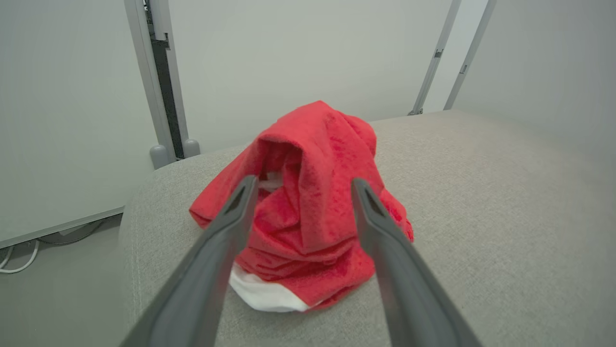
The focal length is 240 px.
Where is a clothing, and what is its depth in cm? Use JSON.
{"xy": [313, 217], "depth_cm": 14.3}
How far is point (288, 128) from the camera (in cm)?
14.1
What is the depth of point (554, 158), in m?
0.498
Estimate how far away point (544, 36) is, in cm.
70.7
